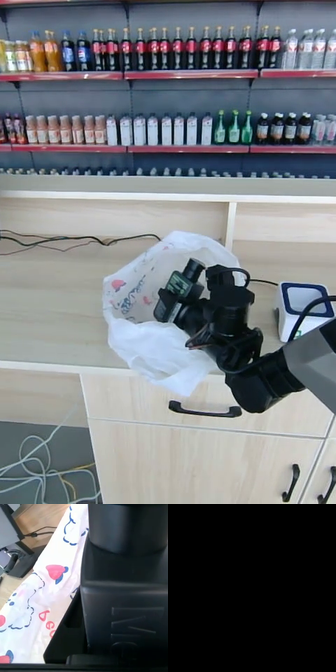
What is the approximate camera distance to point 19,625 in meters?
0.157

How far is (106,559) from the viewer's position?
0.056 meters

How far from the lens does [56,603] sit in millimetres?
174

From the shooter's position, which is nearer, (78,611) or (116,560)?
(116,560)

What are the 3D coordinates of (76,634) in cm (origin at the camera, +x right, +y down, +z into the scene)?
(-0.3, 2.3, 7.5)

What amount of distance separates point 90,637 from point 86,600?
0.82 inches

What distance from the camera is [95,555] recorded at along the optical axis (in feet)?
0.191

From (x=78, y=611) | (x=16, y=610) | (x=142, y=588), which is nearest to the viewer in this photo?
(x=142, y=588)

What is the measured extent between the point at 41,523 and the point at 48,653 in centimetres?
75.9

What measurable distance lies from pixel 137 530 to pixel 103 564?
0.053ft

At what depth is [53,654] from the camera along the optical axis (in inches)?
2.70

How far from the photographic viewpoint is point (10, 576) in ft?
2.236

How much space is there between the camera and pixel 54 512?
61.2 cm

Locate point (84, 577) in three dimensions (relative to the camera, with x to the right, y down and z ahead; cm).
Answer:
(0.0, -0.3, 5.1)

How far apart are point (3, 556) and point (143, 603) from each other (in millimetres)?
1254

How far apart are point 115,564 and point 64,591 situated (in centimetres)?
12.9

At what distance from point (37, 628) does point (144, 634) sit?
0.124 m

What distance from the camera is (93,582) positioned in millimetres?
49

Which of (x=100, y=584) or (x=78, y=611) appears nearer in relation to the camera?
(x=100, y=584)

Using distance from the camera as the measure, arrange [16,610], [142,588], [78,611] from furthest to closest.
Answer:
[16,610] > [78,611] > [142,588]

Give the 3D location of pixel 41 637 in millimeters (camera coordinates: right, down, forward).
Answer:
(-41, 48, 157)

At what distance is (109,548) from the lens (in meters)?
0.058
